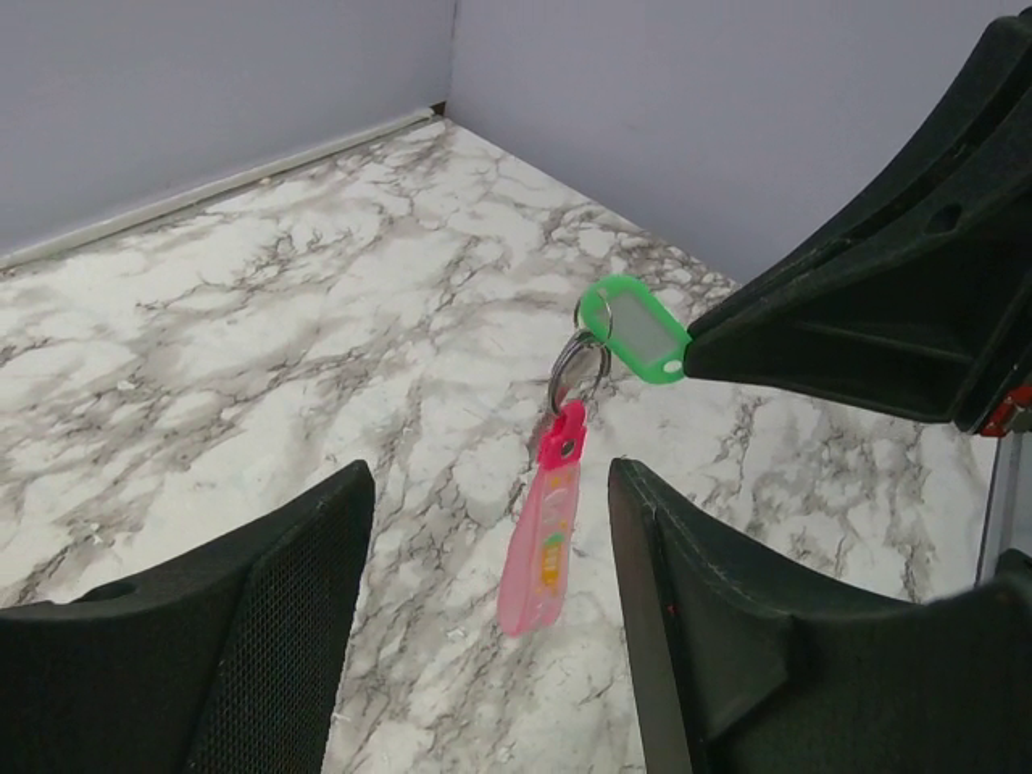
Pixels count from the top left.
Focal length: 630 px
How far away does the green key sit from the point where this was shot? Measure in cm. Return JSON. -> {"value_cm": 19.5}
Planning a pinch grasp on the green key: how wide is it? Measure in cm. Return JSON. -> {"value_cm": 2.1}
